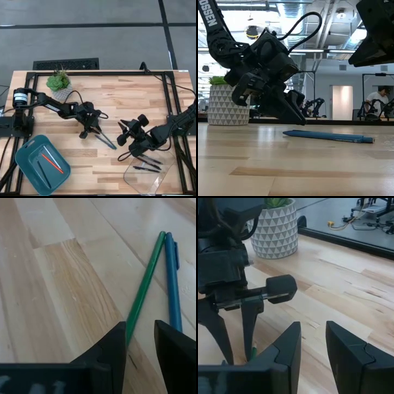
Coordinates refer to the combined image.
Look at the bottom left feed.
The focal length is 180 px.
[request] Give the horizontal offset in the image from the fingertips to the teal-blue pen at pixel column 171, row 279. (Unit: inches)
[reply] 1.3 in to the right, roughly.
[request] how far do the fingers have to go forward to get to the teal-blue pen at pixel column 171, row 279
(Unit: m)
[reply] 0.057 m forward.
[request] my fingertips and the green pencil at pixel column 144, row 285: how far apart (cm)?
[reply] Estimated at 5.3 cm.
